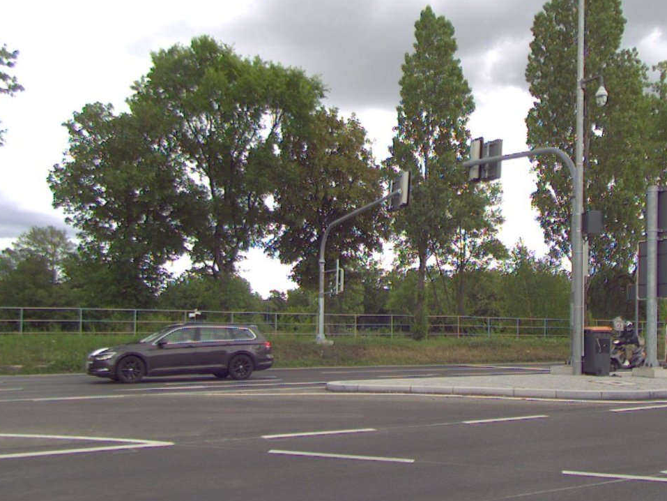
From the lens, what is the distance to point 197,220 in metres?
37.3

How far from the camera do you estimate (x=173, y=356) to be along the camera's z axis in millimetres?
17310

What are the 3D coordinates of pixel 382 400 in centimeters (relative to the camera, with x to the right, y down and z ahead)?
(83, 242, 1142)

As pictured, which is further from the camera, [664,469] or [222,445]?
[222,445]

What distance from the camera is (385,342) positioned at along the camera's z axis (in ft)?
98.2

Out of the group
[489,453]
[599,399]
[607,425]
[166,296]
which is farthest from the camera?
[166,296]

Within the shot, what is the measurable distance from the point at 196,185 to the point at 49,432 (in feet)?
78.1

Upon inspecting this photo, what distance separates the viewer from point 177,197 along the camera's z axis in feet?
102

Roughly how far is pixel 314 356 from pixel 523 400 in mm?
16358

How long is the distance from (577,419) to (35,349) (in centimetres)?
1922

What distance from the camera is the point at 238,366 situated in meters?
18.1

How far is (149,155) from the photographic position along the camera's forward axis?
98.9 feet

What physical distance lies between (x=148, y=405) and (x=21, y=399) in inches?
112

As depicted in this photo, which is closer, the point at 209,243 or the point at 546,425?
the point at 546,425

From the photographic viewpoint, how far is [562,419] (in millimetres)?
9379

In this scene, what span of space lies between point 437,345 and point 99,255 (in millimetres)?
15830

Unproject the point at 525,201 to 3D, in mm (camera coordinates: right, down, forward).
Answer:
(11055, -2688, 39130)

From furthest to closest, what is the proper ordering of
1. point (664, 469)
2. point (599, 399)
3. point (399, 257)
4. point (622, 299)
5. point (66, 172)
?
1. point (622, 299)
2. point (399, 257)
3. point (66, 172)
4. point (599, 399)
5. point (664, 469)

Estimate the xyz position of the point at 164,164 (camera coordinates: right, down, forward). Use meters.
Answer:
(-7.22, -3.49, 30.43)

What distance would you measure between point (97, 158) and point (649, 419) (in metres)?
28.6

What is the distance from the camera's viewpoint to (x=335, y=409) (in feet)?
34.0

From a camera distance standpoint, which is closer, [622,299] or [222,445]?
[222,445]

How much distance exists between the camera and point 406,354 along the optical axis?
29359mm
